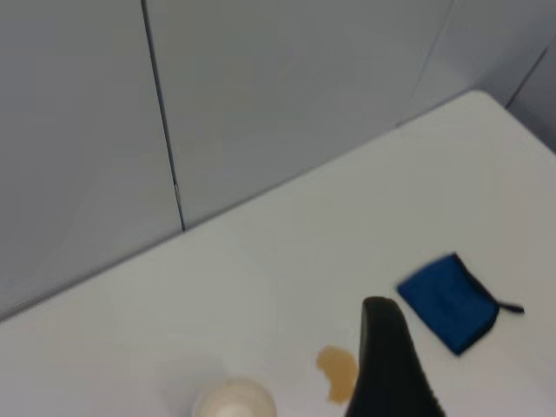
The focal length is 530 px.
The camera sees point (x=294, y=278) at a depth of 0.758 m.
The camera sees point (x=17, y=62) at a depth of 0.396 m.
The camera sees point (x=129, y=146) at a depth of 0.545 m.
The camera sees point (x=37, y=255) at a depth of 0.614 m.
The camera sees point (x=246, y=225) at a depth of 0.794 m.
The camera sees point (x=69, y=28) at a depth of 0.398 m.
